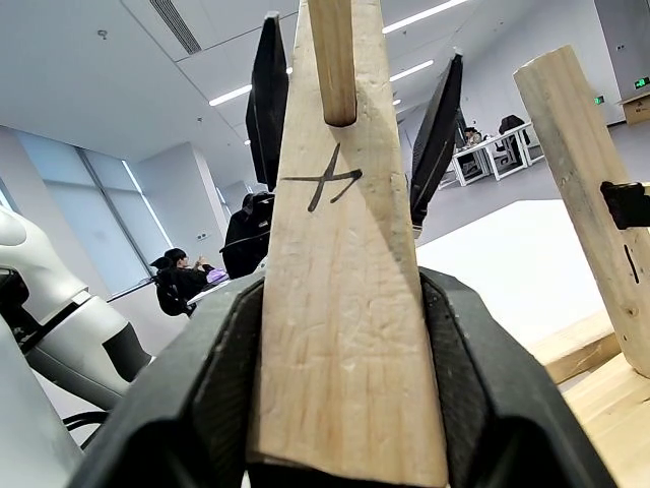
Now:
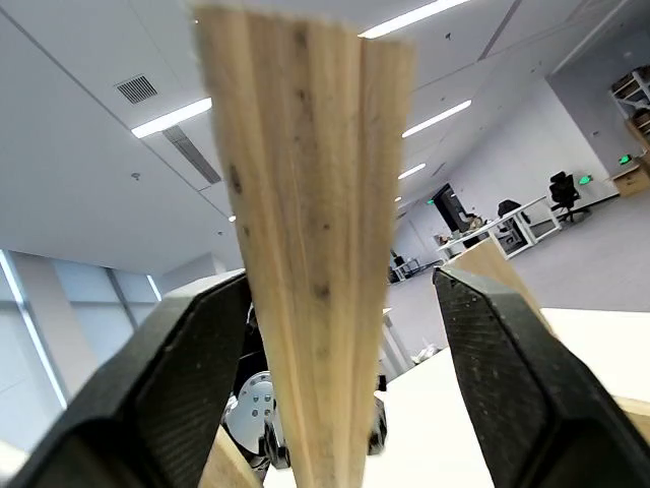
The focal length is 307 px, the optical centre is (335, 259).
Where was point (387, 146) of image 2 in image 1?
moved
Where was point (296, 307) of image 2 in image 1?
moved
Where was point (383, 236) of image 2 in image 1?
moved
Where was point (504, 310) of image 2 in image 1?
on the gripper
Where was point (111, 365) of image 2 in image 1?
on the gripper
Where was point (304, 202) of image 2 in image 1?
moved
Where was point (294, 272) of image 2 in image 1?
moved
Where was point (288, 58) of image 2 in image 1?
out of view
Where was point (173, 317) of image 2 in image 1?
on the gripper
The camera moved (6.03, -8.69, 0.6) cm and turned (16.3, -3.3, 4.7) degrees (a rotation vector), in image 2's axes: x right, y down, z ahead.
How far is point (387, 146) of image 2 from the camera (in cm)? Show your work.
Match in image 1: it moved, so can't triangulate
Depth by eye ≈ 7.2 cm
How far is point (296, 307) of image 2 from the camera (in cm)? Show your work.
Match in image 1: it moved, so can't triangulate
Depth by eye ≈ 7.8 cm
